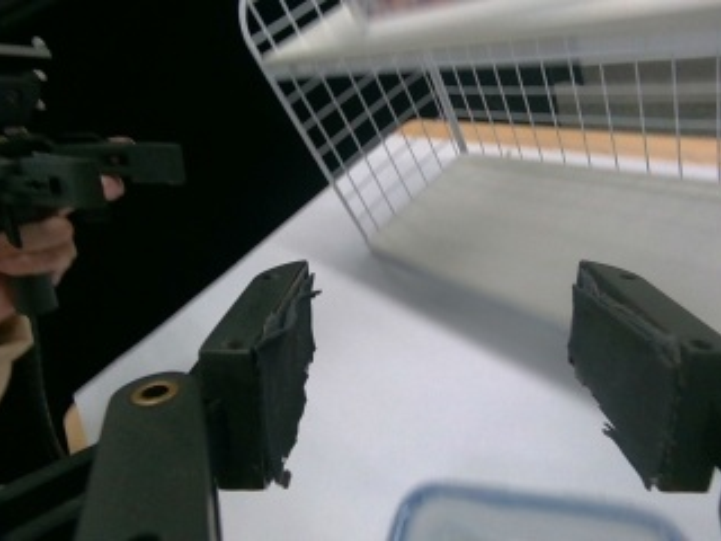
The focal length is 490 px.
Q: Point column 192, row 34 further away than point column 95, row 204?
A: yep
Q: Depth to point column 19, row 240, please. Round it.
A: I'd say 29 cm.
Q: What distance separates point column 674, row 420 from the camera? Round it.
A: It's about 7 cm away.
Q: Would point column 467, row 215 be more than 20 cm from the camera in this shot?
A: yep
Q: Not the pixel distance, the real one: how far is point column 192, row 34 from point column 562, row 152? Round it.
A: About 84 cm.
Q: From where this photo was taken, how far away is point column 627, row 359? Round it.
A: 8 cm, roughly.
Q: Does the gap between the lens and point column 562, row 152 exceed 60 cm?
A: nope
